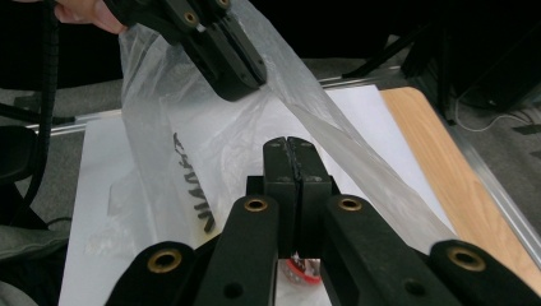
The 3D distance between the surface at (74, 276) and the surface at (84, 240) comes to 43mm.
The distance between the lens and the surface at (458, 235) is 389mm.
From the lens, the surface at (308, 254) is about 85mm away.
